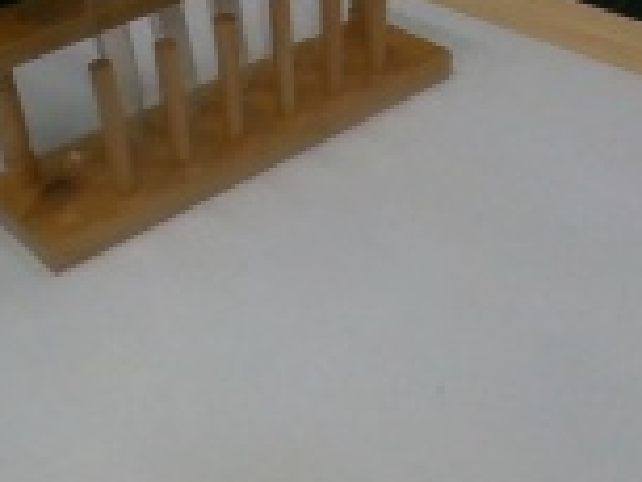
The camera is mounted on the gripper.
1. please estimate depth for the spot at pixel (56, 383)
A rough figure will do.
33 cm
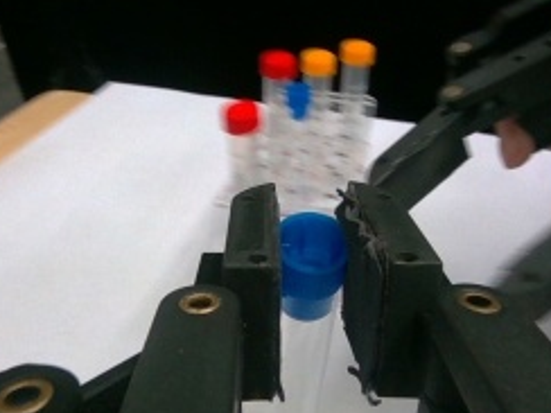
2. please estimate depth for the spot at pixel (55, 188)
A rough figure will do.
43 cm
